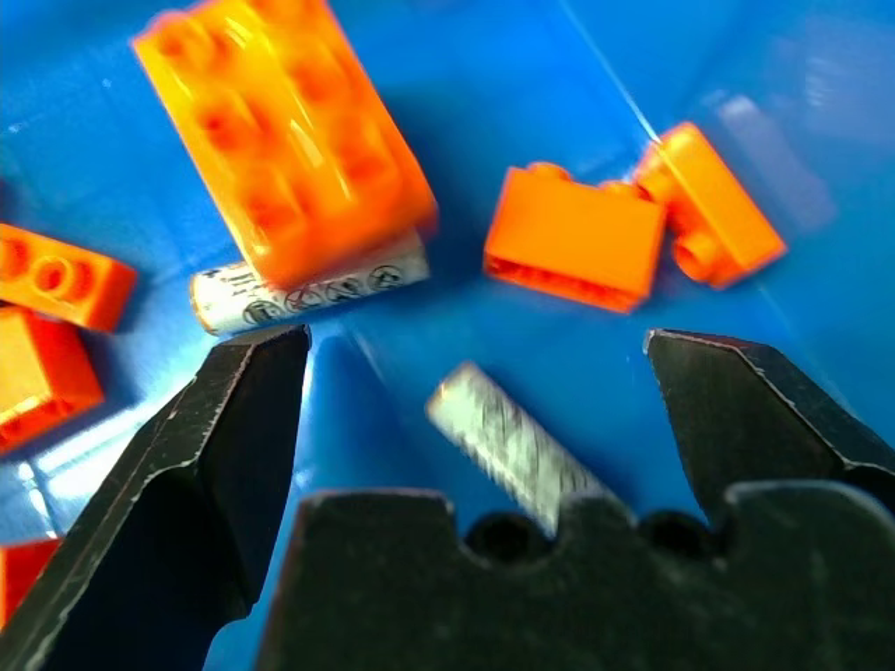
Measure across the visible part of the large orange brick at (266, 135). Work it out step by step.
Physical span: about 3.2 cm
Edge pixels: (201, 171), (369, 79)
Apparent span = sqrt((369 - 201)^2 + (171 - 79)^2) = 192 px
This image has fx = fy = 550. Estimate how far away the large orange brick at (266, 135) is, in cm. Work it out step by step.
Distance from the camera = focal length * physical span / apparent span = 550 * 3.2 / 192 = 9.2 cm
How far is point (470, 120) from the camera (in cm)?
13.1
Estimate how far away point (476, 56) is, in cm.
13.5
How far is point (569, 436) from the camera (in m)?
0.115
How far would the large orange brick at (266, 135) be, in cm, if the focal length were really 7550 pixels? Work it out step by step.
Distance from the camera = focal length * physical span / apparent span = 7550 * 3.2 / 192 = 125.8 cm
